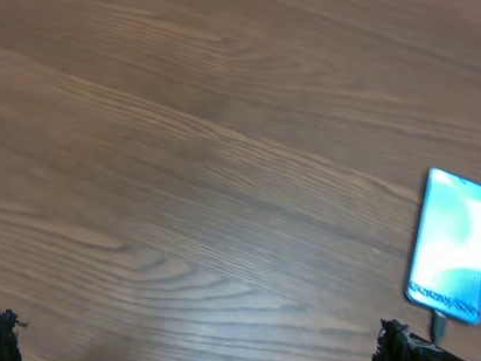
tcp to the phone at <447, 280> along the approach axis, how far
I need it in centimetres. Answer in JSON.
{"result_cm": 24.0}
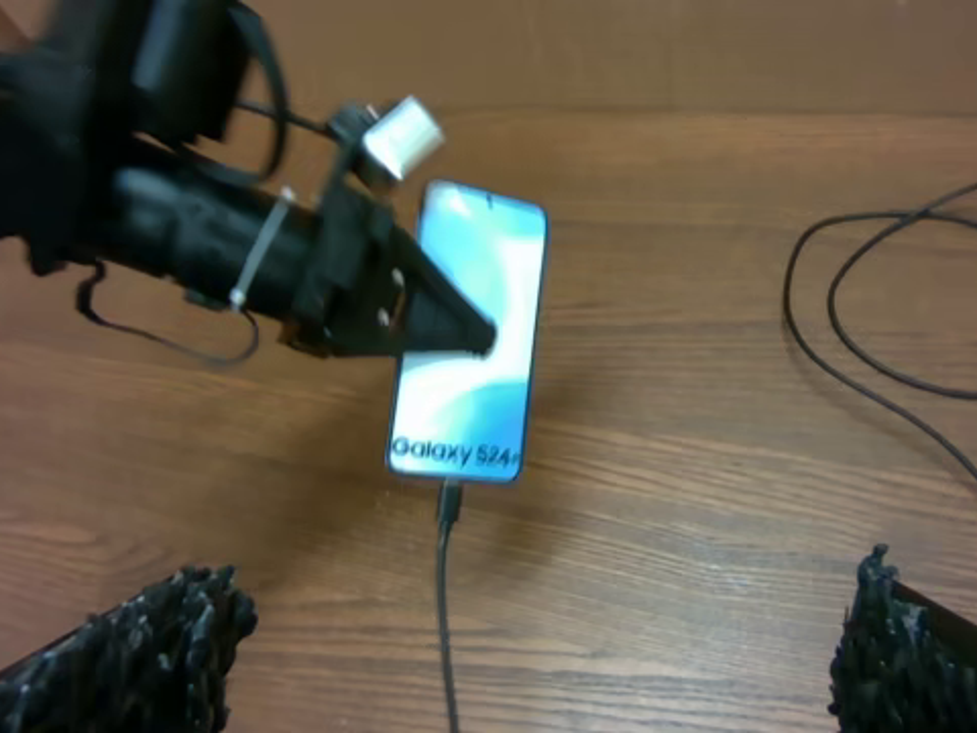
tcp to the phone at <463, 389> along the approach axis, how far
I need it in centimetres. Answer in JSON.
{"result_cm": 23.6}
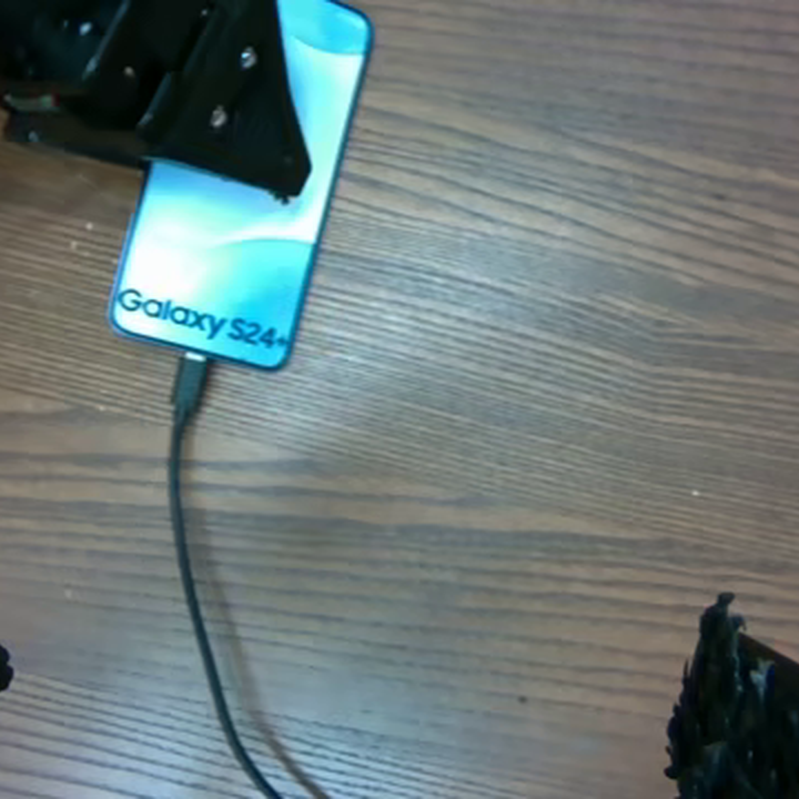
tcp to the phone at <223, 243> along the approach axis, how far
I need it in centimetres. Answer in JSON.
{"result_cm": 23.2}
